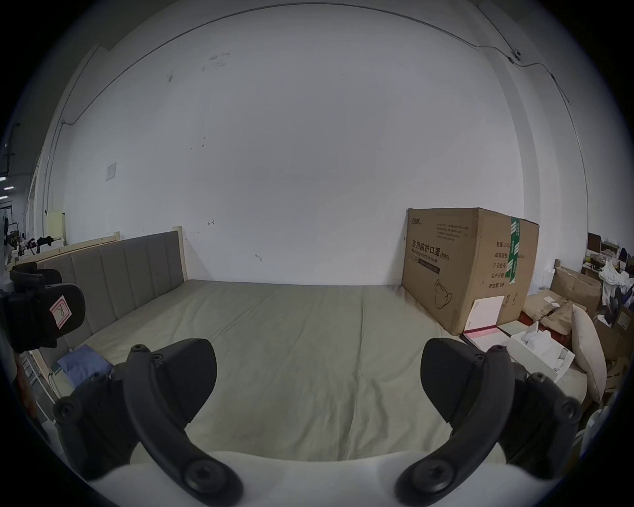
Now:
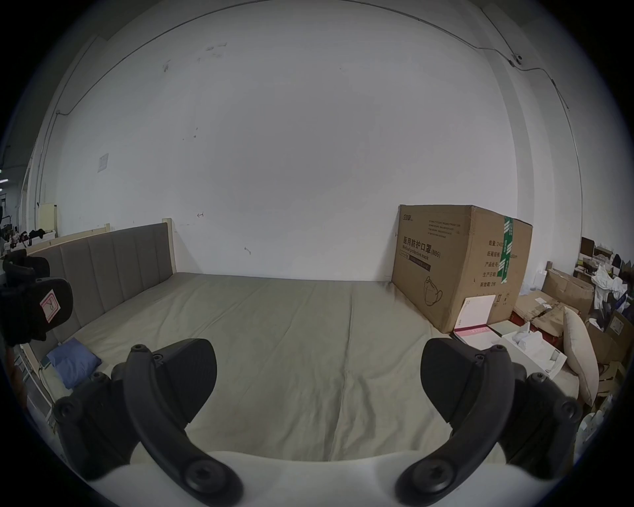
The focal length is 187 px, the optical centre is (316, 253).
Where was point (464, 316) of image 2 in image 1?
[473, 318]
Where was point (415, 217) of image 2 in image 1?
[423, 221]
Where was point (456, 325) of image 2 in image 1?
[465, 327]
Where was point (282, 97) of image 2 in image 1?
[288, 105]
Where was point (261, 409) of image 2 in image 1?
[276, 412]
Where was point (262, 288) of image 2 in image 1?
[273, 294]
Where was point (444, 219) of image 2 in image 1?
[452, 221]
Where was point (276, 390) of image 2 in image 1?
[290, 394]
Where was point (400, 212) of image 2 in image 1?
[408, 216]
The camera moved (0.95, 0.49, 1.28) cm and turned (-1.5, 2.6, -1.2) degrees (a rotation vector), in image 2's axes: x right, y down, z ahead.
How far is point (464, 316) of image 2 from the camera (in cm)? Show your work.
Same point in image 1: (473, 318)
Lens distortion: too large to triangulate
Depth by eye ≈ 56.7 cm
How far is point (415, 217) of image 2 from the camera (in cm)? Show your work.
Same point in image 1: (423, 221)
Lens distortion: too large to triangulate
Depth by eye ≈ 89.0 cm
